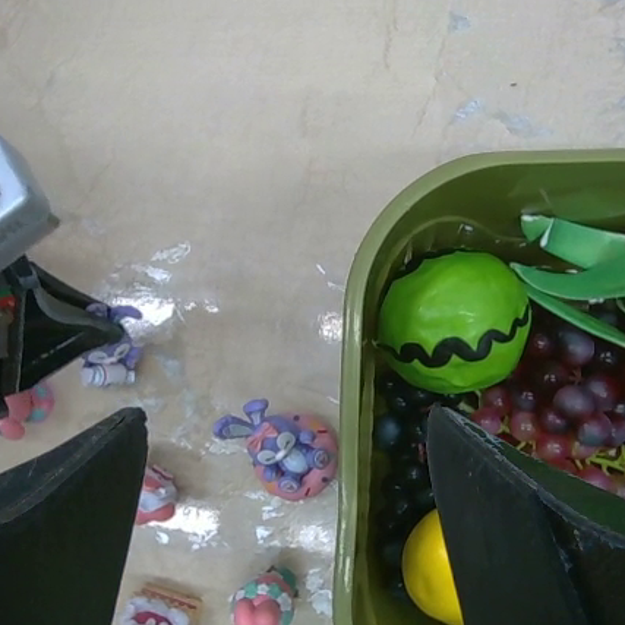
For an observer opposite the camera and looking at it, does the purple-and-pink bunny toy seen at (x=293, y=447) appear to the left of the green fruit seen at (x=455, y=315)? no
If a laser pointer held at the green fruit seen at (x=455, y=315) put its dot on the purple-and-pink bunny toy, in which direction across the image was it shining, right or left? left
